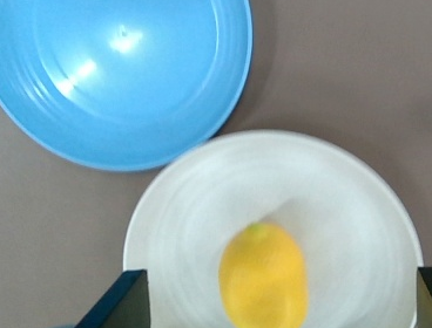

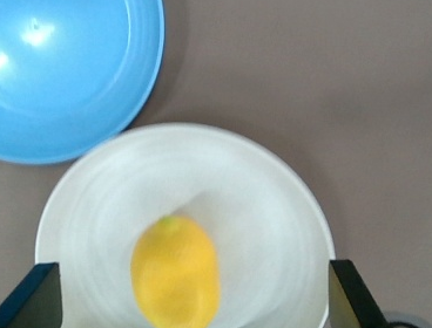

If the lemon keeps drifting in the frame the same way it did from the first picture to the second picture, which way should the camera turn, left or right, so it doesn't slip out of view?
Left

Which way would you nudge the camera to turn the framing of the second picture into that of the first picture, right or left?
Left

